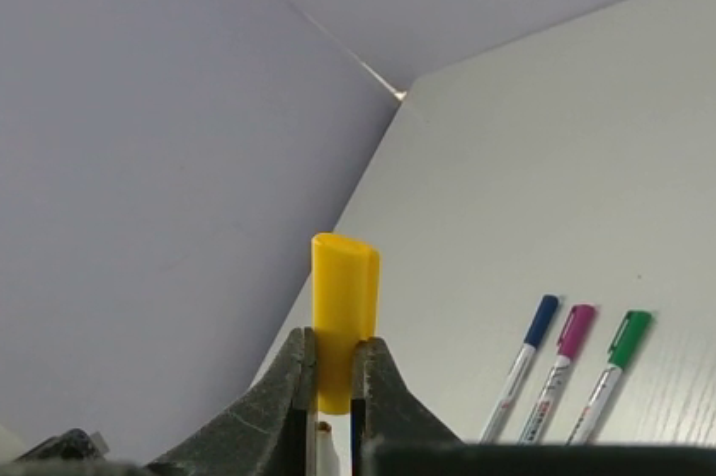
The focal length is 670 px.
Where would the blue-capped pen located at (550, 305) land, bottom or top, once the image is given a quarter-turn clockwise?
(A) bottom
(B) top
(A) bottom
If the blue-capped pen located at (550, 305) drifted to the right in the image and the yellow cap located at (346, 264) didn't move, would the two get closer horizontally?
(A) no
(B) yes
(A) no
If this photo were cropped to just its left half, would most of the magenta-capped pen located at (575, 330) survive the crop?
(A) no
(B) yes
(A) no
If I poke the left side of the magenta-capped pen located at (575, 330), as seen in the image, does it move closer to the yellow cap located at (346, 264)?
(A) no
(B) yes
(A) no
